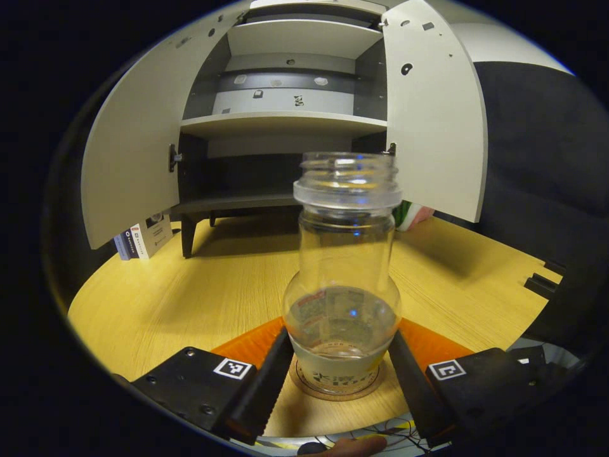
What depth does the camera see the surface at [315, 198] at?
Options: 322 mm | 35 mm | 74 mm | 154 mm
74 mm
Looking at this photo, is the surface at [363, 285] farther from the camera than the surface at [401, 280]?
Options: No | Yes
No
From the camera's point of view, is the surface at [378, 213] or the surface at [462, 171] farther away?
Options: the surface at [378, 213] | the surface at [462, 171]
the surface at [462, 171]
